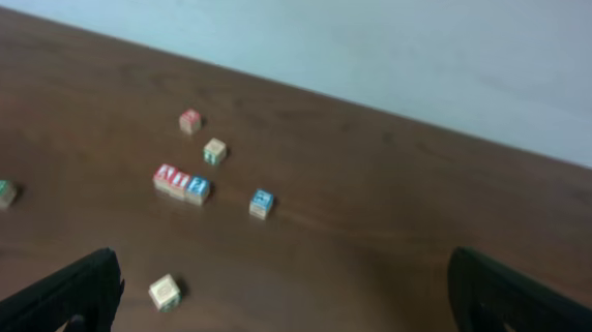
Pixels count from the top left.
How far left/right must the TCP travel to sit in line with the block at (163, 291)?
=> Probably 156 mm left.
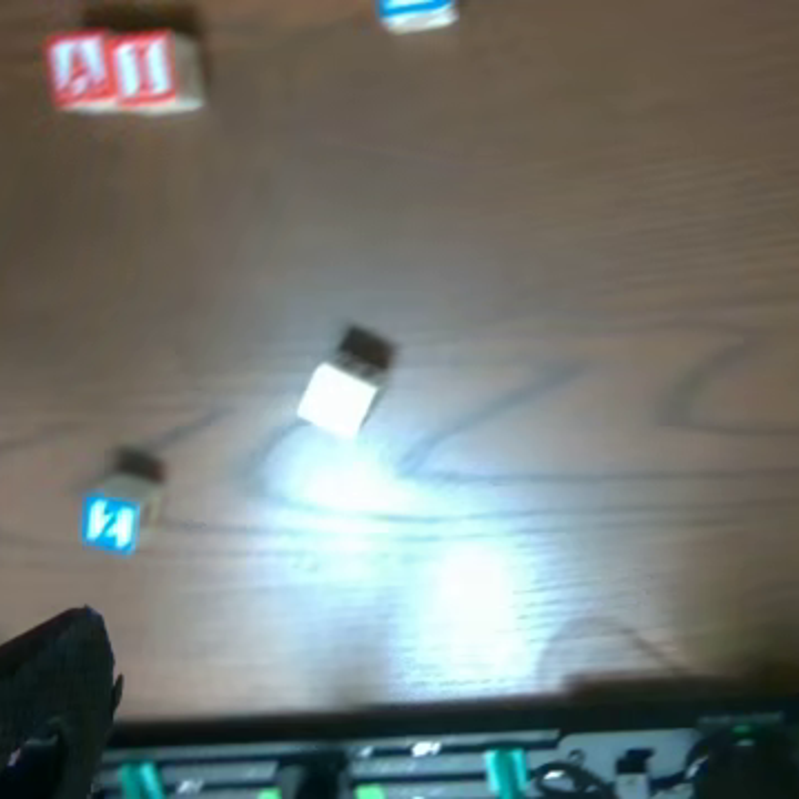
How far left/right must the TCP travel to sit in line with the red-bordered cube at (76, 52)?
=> Probably 176 mm left.
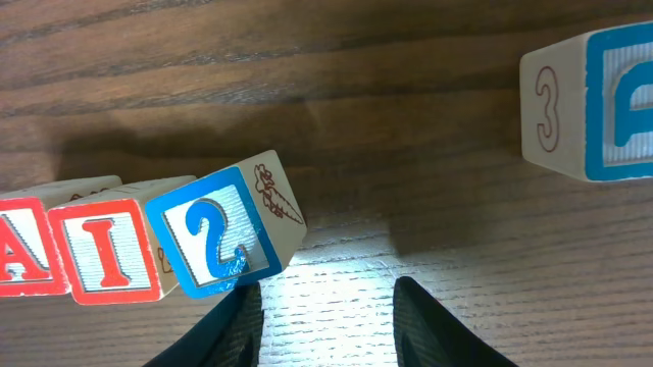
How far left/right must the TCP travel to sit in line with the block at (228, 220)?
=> Probably 23 mm left.
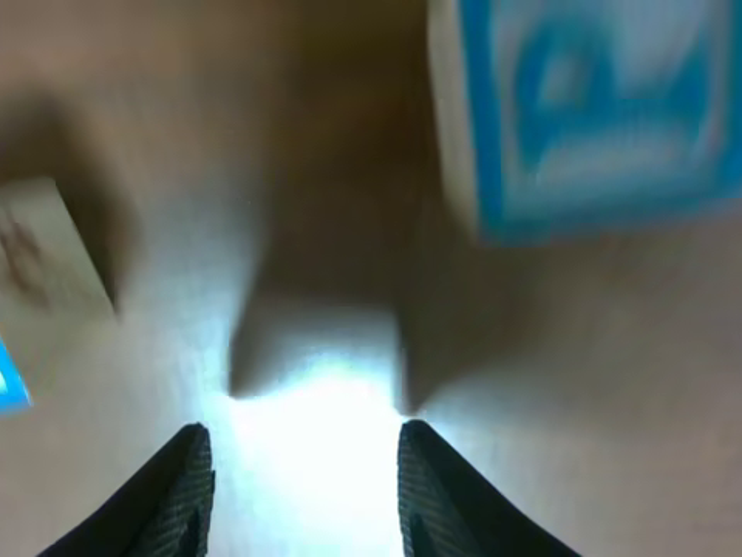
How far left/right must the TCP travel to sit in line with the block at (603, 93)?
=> Probably 33 mm right.
